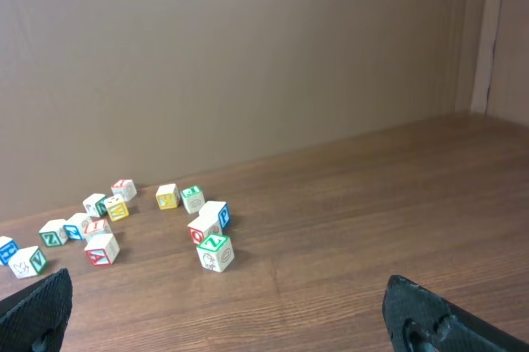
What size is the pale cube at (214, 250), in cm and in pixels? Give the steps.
True span ≈ 4.1 cm
Opposite edges: (204, 240), (228, 264)
Span in the image = √((228 - 204)² + (264 - 240)²) = 34 px
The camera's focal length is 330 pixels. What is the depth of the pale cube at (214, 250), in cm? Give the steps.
Distance from the camera = focal length × true span / span in the image = 330 × 4.1 / 34 = 39.8 cm
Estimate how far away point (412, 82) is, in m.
0.616
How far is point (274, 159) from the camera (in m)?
0.630
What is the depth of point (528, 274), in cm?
29.3
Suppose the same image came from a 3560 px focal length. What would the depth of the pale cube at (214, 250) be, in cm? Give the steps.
Distance from the camera = focal length × true span / span in the image = 3560 × 4.1 / 34 = 429.3 cm
